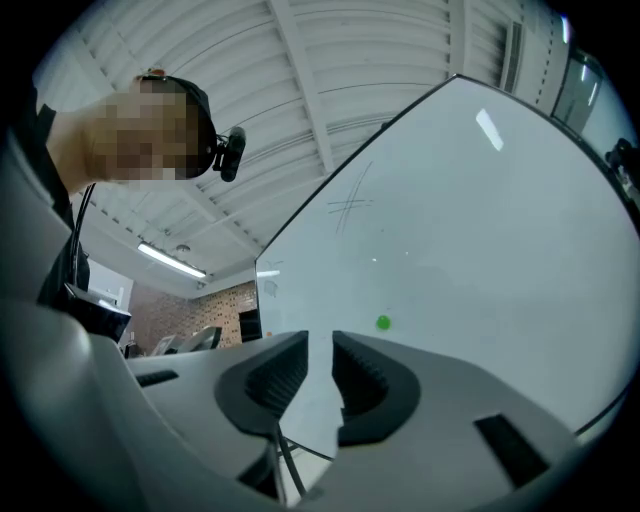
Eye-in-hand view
the spot at (x=314, y=185) vs the spot at (x=303, y=357) depth delta: 73.0 inches
the spot at (x=224, y=280) vs the green magnet @ (x=382, y=323) depth delta: 109.1 inches
the spot at (x=350, y=323) vs the spot at (x=442, y=288) depth delta: 4.7 inches
the spot at (x=391, y=146) vs the spot at (x=452, y=256) depth delta: 5.0 inches
the green magnet @ (x=382, y=323) → the spot at (x=391, y=146) length: 17.9 inches
line length the spot at (x=314, y=185) to the spot at (x=303, y=357): 83.4 inches
Euclidean distance the spot at (x=224, y=280) to the spot at (x=442, y=288): 147.0 inches
